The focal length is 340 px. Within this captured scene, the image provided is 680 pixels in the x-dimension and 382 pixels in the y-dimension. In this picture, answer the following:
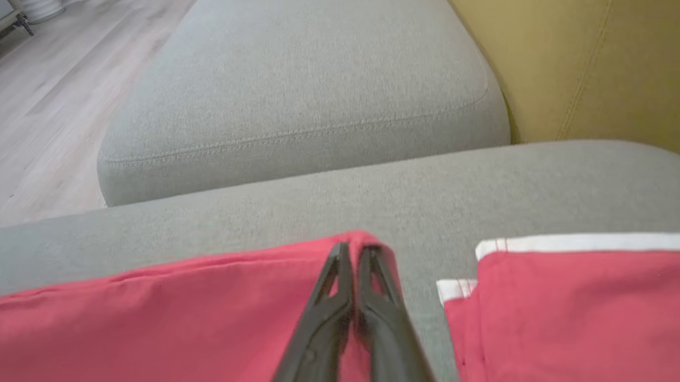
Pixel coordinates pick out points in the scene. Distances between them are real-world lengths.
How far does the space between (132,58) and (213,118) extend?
1.545 metres

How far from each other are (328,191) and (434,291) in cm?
12.8

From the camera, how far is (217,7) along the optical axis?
0.692m

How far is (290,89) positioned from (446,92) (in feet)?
0.614

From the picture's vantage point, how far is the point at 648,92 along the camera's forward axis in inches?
12.53

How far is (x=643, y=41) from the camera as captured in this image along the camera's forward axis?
29.2 cm

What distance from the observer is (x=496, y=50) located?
0.469m

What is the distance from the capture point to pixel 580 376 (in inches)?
4.81

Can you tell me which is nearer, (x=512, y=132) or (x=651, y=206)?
(x=651, y=206)

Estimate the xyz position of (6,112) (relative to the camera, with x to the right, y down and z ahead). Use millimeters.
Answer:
(-1437, -341, 1492)

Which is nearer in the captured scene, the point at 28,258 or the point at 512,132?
the point at 28,258

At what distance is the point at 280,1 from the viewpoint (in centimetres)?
62.9

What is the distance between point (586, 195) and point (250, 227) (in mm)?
245

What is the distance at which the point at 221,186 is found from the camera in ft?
1.384

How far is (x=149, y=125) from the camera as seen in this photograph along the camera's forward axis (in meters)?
0.448

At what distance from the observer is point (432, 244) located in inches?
8.47

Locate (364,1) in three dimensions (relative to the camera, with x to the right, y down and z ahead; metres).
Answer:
(0.041, -0.311, 0.586)

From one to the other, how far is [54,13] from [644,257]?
138.45 inches

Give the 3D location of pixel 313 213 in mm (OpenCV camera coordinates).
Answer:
(-20, 17, 260)

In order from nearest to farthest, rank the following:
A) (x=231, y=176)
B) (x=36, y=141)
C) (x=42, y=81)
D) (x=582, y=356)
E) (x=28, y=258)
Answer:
(x=582, y=356) < (x=28, y=258) < (x=231, y=176) < (x=36, y=141) < (x=42, y=81)

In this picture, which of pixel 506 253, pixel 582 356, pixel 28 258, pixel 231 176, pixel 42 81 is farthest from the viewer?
pixel 42 81

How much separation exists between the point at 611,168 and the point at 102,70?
194.1 centimetres

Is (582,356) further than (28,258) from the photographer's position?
No
